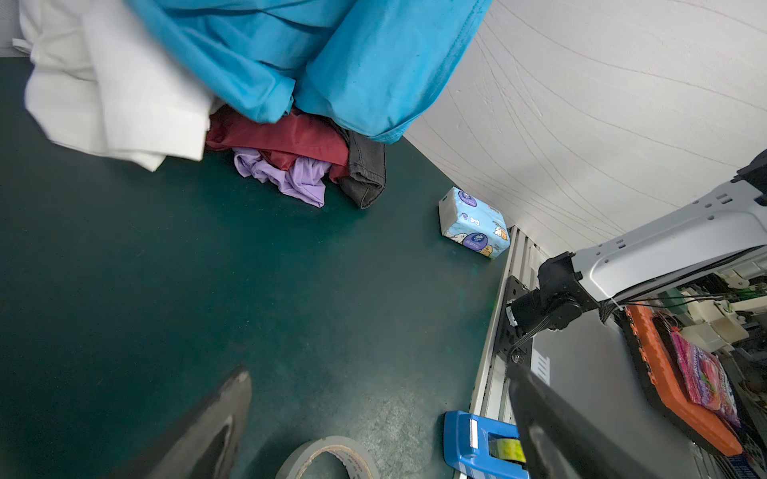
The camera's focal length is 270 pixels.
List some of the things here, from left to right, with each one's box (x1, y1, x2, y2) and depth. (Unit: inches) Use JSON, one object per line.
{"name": "red cloth", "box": [206, 105, 349, 182], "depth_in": 14.4}
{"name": "purple cloth", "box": [233, 148, 331, 207], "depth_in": 16.3}
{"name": "dark grey cloth", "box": [338, 130, 386, 209], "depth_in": 17.3}
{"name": "blue tissue pack", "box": [439, 187, 510, 259], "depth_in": 21.2}
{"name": "orange plastic case", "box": [624, 306, 743, 456], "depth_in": 23.2}

